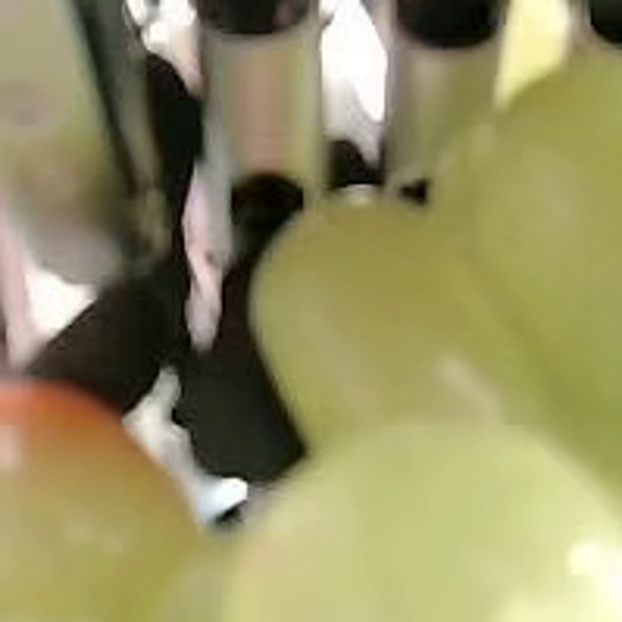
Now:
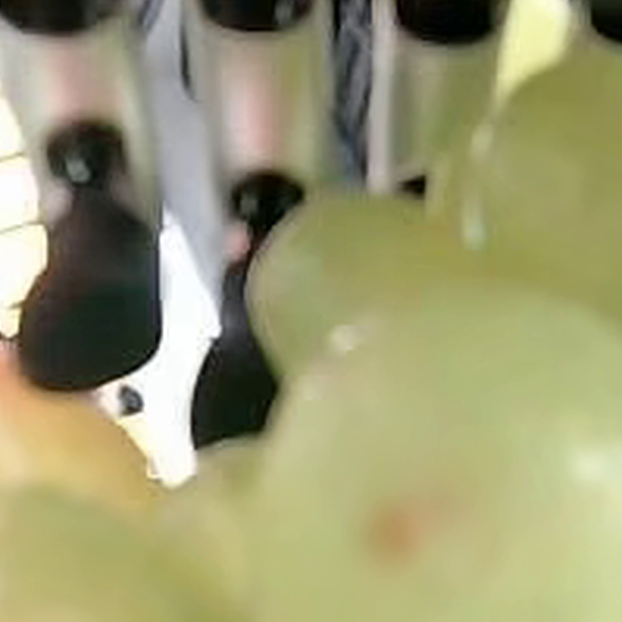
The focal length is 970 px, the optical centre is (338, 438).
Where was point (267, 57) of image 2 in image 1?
on the gripper
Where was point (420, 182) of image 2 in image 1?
on the gripper
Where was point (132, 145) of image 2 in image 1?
on the gripper
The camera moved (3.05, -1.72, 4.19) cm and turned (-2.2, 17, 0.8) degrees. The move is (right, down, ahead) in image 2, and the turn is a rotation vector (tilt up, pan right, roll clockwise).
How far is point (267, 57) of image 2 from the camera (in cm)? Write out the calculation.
In image 1: it moves with the camera, so can't triangulate
Estimated depth ~ 9.9 cm
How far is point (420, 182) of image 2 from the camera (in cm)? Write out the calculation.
In image 1: it moves with the camera, so can't triangulate
Estimated depth ~ 11.0 cm
